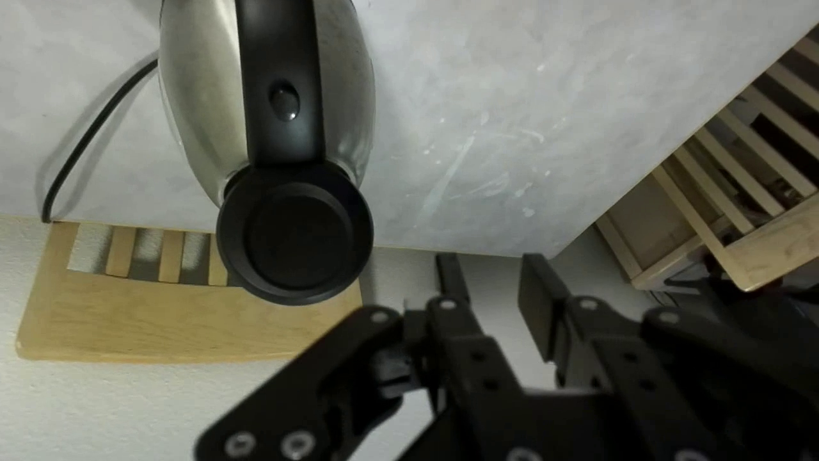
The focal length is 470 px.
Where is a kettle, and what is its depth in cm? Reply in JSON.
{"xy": [269, 80], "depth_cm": 22.3}
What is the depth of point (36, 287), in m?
0.544
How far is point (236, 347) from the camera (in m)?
0.653
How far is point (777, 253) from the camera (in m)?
0.983
